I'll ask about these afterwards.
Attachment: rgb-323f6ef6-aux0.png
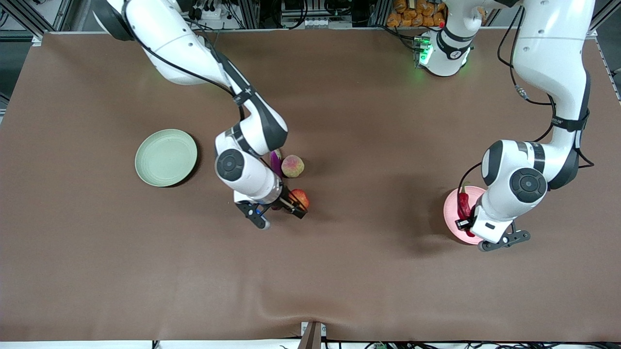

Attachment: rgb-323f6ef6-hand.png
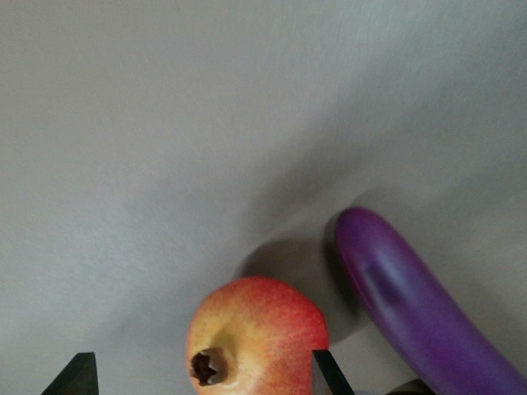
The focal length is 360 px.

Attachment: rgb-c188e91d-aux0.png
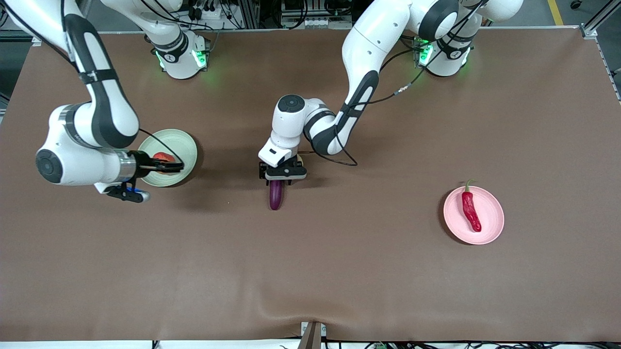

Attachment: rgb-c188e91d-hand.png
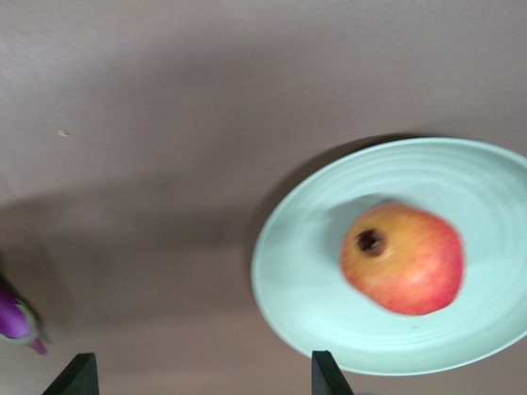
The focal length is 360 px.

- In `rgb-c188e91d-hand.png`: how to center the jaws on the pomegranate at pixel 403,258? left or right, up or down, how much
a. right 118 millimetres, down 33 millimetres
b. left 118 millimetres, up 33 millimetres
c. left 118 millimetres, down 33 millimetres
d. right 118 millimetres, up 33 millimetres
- d. right 118 millimetres, up 33 millimetres
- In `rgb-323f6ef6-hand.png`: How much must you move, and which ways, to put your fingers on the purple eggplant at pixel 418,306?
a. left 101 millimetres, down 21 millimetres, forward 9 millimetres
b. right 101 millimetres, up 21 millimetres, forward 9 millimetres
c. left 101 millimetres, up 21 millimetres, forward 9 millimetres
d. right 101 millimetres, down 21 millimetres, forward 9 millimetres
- b. right 101 millimetres, up 21 millimetres, forward 9 millimetres
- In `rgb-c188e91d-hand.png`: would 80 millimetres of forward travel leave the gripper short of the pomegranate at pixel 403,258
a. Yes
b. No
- b. No
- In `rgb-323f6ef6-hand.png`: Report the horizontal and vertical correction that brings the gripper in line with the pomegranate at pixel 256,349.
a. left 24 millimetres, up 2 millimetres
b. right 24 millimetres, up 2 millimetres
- b. right 24 millimetres, up 2 millimetres
